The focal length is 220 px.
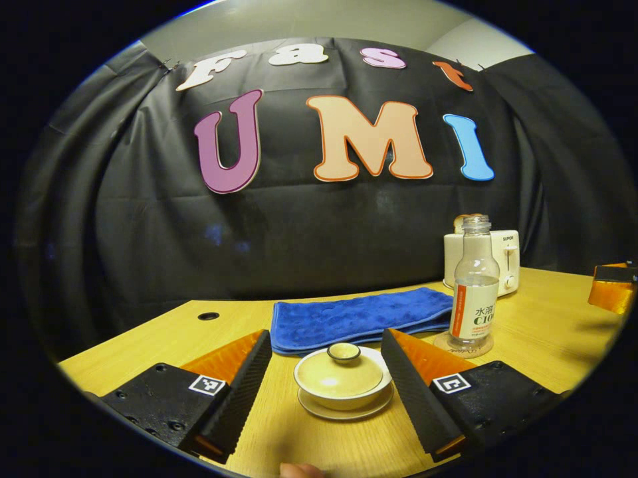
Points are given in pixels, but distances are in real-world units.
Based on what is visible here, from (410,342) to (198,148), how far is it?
716 millimetres

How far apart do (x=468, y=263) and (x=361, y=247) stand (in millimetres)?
356

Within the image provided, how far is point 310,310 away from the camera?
39.1 centimetres

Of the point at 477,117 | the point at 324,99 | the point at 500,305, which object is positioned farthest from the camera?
the point at 477,117

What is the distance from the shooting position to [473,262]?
8.17 inches

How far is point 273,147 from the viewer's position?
0.525 m

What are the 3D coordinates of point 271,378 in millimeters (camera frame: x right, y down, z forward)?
(-60, 188, 201)

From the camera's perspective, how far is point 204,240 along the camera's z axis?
0.555 metres

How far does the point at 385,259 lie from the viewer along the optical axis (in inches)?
22.34

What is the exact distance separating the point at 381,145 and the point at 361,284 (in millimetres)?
445

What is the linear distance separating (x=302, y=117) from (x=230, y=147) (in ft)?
0.736

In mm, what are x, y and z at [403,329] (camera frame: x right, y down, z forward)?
(119, 147, 265)

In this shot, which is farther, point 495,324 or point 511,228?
point 511,228

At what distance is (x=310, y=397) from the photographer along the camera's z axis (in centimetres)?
14.1

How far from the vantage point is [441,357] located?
86mm

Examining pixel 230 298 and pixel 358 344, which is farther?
pixel 230 298

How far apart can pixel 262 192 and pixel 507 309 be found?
649 mm

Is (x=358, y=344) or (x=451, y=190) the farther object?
(x=451, y=190)

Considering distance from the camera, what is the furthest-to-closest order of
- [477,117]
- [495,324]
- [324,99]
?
[477,117] → [324,99] → [495,324]

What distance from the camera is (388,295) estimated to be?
406 millimetres

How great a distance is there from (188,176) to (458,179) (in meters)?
0.830

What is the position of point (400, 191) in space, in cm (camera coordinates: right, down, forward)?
(22.0, -14.9, 54.5)

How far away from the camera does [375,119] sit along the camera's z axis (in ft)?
1.729
